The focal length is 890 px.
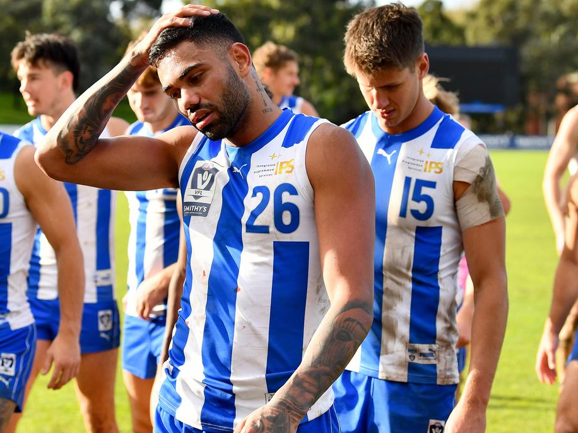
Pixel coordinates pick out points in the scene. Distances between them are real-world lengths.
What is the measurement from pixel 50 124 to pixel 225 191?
3199 millimetres

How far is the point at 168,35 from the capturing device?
265cm

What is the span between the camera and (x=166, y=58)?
105 inches

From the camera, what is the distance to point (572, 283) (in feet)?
16.1

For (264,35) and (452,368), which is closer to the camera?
(452,368)

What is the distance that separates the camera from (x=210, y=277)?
9.02 ft

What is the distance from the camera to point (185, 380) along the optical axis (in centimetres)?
282

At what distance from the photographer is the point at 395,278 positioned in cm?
359

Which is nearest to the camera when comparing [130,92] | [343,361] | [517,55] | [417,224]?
[343,361]

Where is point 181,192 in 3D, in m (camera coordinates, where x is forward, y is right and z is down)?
(2.86, -0.35, -0.08)

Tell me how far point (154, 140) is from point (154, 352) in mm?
2555

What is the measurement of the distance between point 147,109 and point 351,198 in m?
2.98

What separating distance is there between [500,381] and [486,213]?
4851 millimetres

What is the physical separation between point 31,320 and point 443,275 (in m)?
2.11

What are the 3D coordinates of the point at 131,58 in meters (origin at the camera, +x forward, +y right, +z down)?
(2.82, -0.50, -0.51)

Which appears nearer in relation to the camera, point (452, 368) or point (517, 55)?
point (452, 368)

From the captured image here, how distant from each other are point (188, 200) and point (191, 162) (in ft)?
0.43

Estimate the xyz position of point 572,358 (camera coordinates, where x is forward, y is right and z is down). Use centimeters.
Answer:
(494, 155, 78)

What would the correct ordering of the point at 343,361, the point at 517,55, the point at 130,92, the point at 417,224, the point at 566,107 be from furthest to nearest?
the point at 566,107, the point at 517,55, the point at 130,92, the point at 417,224, the point at 343,361

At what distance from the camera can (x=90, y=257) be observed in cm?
562

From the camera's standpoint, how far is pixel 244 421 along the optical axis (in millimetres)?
2280

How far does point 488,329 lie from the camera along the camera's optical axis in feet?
11.0

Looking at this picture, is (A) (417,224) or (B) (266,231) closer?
(B) (266,231)
